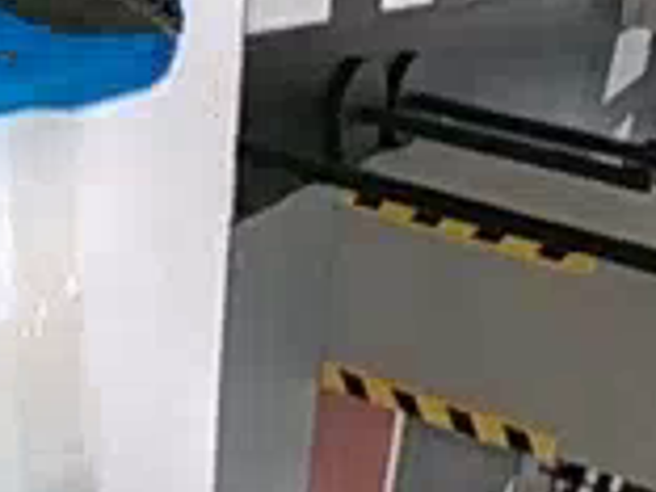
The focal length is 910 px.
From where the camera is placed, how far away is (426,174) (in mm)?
2808

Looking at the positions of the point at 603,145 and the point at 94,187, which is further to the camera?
the point at 603,145

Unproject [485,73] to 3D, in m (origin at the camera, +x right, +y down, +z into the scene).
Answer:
(0.665, -0.723, 3.787)

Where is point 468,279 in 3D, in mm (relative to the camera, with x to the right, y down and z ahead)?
(417, 99, 2650)

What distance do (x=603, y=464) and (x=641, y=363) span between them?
0.36 meters

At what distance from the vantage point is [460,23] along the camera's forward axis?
10.951ft

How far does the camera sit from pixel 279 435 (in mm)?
2852

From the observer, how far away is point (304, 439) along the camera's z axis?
3.05 m

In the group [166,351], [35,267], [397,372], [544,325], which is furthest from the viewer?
[397,372]

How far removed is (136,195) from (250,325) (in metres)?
1.91

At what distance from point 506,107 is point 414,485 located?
192.6cm

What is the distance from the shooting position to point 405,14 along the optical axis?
9.442 feet

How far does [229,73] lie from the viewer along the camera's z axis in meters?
0.65

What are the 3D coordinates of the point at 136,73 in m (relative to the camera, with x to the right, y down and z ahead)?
(-0.084, -0.079, 0.444)

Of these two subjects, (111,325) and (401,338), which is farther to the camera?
(401,338)

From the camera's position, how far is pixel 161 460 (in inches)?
27.92

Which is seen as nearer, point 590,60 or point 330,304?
point 330,304

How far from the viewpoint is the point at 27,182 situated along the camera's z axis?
0.52 metres

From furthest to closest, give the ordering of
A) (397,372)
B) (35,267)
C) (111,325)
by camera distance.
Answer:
(397,372) > (111,325) > (35,267)

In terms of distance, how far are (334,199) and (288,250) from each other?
0.26 metres

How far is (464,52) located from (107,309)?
3075mm

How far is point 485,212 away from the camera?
177.1 centimetres

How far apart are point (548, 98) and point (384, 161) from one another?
2412 millimetres
